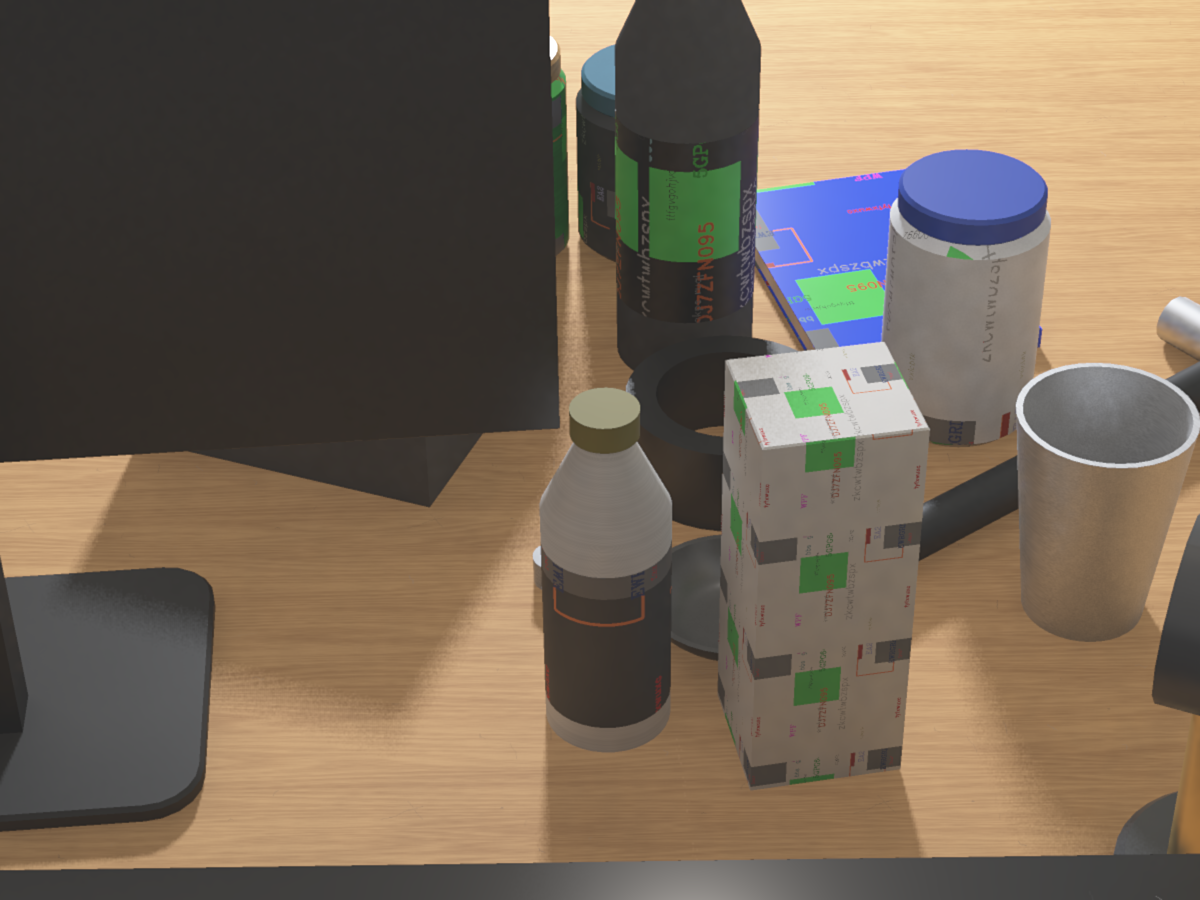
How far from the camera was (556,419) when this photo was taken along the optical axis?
105.4cm

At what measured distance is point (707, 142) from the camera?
1245 millimetres

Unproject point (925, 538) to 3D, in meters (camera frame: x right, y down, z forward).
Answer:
(0.160, 0.043, 1.189)

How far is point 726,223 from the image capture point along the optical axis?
50.35 inches

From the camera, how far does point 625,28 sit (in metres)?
1.243

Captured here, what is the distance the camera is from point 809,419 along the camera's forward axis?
0.980 metres

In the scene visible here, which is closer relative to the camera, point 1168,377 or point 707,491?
point 707,491

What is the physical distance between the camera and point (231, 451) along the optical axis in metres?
1.274

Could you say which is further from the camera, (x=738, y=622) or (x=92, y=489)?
(x=92, y=489)

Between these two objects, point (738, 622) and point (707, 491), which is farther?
point (707, 491)

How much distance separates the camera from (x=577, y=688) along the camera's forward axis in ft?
3.538

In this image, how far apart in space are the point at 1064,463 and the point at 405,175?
329 millimetres

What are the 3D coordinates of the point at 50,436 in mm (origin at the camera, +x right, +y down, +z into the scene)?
(-235, -6, 1035)

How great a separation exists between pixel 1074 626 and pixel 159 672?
0.432 m

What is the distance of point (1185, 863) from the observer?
755 mm

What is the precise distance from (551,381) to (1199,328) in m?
0.455

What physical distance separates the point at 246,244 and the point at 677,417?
355 millimetres
